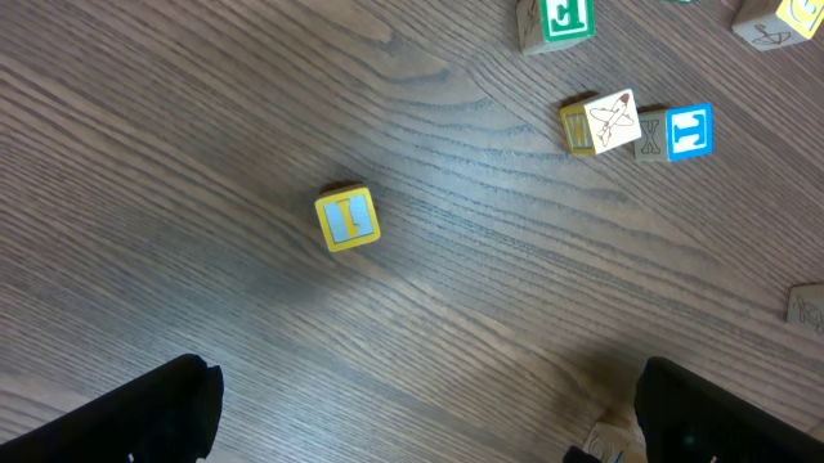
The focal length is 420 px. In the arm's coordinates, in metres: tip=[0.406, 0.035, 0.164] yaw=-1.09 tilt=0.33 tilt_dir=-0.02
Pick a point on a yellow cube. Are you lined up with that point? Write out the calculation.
Yellow cube: pixel (344, 206)
Spot straight below the gripper: (368, 241)
Error right in the picture ≈ -0.014 m
Error up in the picture ≈ 0.025 m
Picture right, in the arm's axes = (cos(yaw), sin(yaw)) = (cos(-1.09), sin(-1.09)) = (0.462, -0.887)
Picture up, in the arm's axes = (-sin(yaw), cos(yaw)) = (0.887, 0.462)
Move = error right × picture right + error up × picture up = -0.014 × (0.462, -0.887) + 0.025 × (0.887, 0.462) = (0.016, 0.024) m
Target = tip + move = (0.406, 0.035) + (0.016, 0.024) = (0.422, 0.059) m
Length of the move = √(0.016² + 0.024²) = 0.029 m
Lined up (within 0.02 m)? 0.029 ≥ 0.02, so no
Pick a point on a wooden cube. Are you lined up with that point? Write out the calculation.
Wooden cube: pixel (599, 120)
Spot straight below the gripper: (368, 241)
Error right in the picture ≈ 0.129 m
Error up in the picture ≈ 0.075 m
Picture right, in the arm's axes = (cos(yaw), sin(yaw)) = (cos(-1.09), sin(-1.09)) = (0.462, -0.887)
Picture up, in the arm's axes = (-sin(yaw), cos(yaw)) = (0.887, 0.462)
Move = error right × picture right + error up × picture up = 0.129 × (0.462, -0.887) + 0.075 × (0.887, 0.462) = (0.126, -0.080) m
Target = tip + move = (0.406, 0.035) + (0.126, -0.080) = (0.532, -0.045) m
Length of the move = √(0.126² + (-0.080)²) = 0.149 m
Lined up (within 0.02 m)? 0.149 ≥ 0.02, so no
